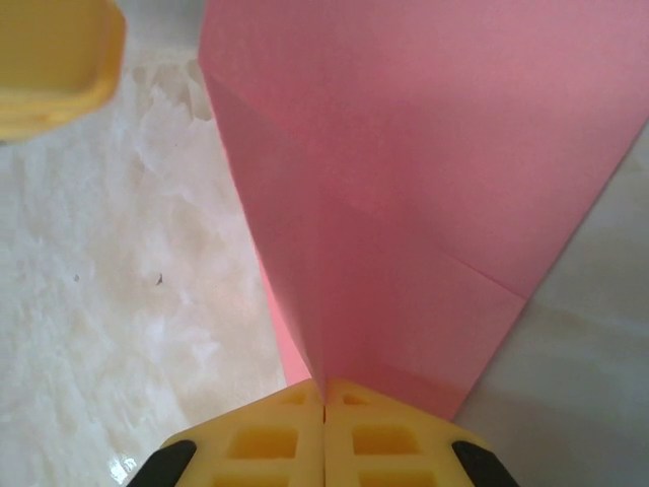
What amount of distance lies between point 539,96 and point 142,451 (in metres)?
0.185

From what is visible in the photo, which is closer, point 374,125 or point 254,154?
point 374,125

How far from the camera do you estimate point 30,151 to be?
221mm

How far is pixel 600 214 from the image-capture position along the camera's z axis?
0.075m

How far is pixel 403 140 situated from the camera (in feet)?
0.318

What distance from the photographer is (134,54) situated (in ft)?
0.532

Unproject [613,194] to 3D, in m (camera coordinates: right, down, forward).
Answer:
(0.054, -0.010, 0.074)

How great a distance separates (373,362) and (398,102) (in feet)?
0.214

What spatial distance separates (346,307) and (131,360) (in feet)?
0.362

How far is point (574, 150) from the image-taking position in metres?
0.078

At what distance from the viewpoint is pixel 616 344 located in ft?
0.244

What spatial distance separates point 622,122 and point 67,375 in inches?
9.50

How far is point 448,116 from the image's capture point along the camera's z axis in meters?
0.090

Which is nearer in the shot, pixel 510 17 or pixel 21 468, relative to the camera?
pixel 510 17

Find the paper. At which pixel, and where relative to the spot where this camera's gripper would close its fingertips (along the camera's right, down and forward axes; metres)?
(427,172), offset (0.024, -0.053, 0.001)

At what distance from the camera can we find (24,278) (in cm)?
22.7

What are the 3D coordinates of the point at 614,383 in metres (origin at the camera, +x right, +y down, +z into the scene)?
(0.055, 0.026, 0.075)

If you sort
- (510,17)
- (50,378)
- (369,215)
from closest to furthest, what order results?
1. (510,17)
2. (369,215)
3. (50,378)
